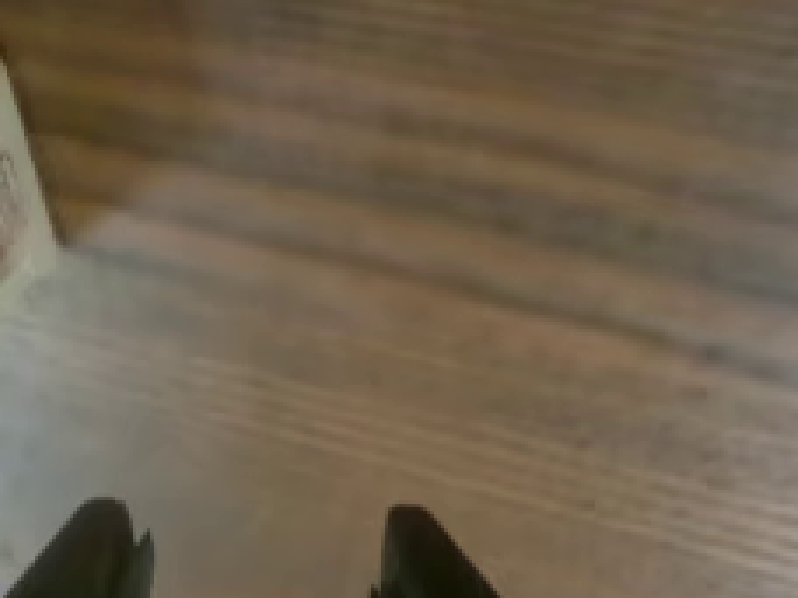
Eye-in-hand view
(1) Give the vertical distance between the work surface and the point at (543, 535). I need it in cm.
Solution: 0.0 centimeters.
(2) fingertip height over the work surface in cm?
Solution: 5.6 centimeters.
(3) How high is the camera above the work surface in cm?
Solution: 12.2 centimeters.
